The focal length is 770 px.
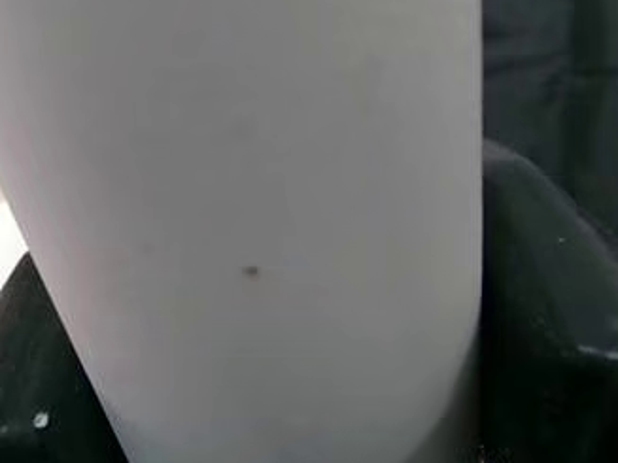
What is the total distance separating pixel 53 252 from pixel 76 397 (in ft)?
0.04

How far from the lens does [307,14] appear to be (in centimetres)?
4.9

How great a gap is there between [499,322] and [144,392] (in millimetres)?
30

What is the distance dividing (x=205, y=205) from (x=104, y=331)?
14 mm

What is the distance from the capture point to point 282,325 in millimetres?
57

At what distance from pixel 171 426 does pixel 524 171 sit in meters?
0.04

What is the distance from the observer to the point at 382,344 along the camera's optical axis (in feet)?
0.20

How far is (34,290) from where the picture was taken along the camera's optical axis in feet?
0.23

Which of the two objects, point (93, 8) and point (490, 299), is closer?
point (93, 8)

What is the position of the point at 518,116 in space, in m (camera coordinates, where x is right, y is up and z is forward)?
(0.112, 0.063, 0.424)

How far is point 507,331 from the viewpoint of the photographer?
6.6 centimetres

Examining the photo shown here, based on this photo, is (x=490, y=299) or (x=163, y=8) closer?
(x=163, y=8)

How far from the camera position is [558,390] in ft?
0.20

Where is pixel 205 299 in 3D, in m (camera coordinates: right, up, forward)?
(-0.008, -0.005, 0.056)

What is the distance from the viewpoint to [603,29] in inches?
17.65

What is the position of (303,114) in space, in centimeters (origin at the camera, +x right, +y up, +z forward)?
(0.0, 0.8, 5.1)

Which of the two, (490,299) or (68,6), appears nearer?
(68,6)

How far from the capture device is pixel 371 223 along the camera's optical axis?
5.6 centimetres

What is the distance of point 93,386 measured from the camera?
0.214ft
